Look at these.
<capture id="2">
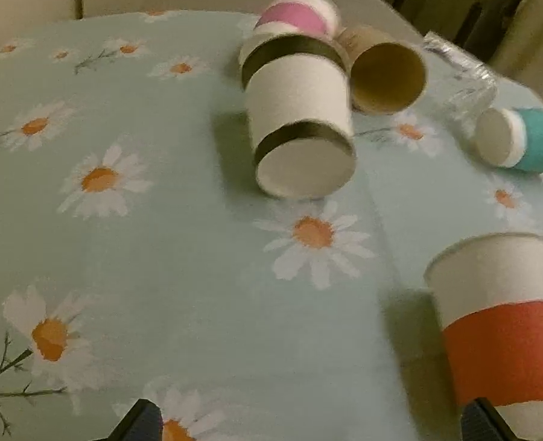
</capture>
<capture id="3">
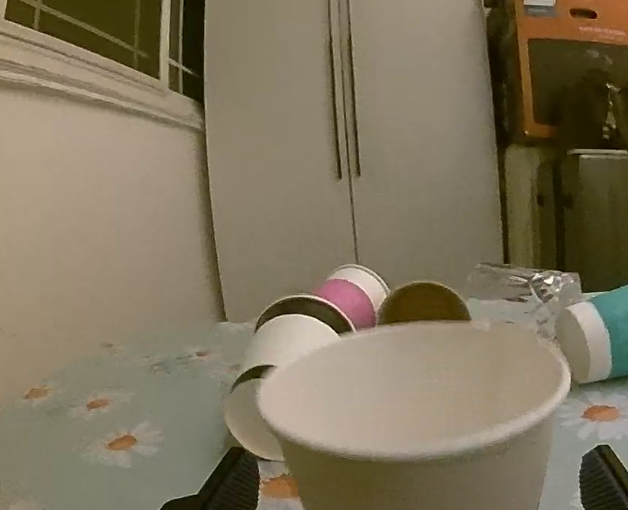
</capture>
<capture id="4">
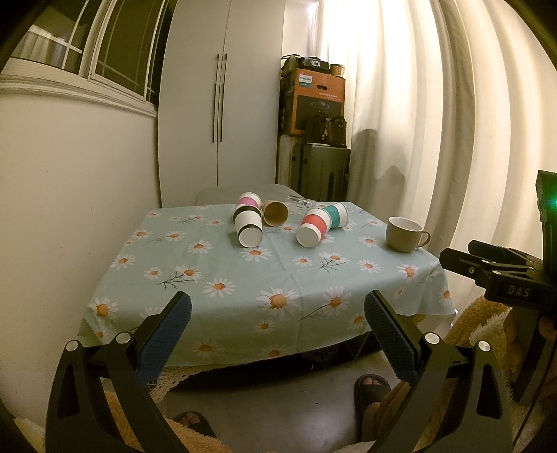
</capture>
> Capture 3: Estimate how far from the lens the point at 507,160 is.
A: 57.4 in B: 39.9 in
A
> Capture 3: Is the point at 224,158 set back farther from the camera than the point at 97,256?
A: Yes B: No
A
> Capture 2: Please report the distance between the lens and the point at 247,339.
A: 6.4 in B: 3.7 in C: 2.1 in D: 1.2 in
A
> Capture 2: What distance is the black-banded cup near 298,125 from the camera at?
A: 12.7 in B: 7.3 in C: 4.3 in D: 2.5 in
B
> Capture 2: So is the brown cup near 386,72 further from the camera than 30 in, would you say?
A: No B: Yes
A
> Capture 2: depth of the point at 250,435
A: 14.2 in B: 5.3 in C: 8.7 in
B
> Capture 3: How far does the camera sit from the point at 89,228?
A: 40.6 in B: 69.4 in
A
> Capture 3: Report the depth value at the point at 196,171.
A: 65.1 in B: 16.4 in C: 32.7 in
A
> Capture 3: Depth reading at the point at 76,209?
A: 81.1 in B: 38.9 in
B
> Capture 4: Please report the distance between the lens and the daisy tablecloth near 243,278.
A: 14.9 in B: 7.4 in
A
